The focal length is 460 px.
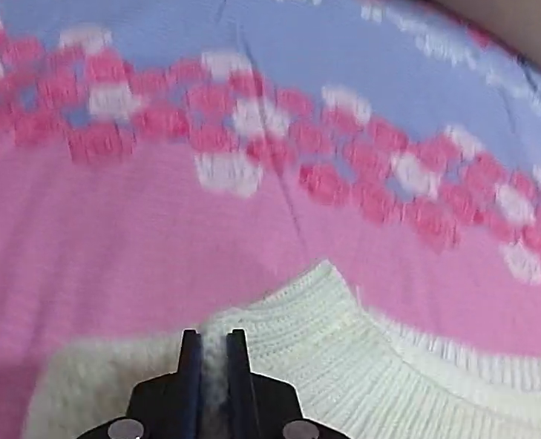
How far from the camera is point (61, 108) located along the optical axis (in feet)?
0.776

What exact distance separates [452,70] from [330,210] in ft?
0.799

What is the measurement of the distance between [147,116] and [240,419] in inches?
8.01

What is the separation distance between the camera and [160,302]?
0.593 feet

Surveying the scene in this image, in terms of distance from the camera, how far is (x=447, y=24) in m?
0.474

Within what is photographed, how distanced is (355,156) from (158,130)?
12.0 centimetres

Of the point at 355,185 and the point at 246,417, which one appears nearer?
the point at 246,417

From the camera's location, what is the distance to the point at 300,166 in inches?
10.19

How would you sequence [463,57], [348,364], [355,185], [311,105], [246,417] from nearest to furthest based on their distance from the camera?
[246,417], [348,364], [355,185], [311,105], [463,57]

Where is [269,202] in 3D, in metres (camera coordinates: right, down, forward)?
(0.000, -0.009, 0.234)

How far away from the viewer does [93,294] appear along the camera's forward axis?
0.173m

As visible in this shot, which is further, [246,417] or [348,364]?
[348,364]

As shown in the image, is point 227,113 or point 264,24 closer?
point 227,113

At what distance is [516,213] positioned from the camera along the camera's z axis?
29.3cm

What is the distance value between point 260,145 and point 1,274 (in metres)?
0.156

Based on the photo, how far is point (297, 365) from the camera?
155 millimetres

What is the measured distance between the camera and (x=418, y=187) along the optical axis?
27.8 centimetres

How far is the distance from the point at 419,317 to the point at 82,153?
0.619 feet

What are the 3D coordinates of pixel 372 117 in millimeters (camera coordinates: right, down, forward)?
(73, -72, 314)

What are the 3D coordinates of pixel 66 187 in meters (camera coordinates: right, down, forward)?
(-0.097, -0.016, 0.203)

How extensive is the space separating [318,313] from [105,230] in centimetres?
10.0

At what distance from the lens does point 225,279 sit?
0.647 ft

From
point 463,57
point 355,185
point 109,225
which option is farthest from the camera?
point 463,57
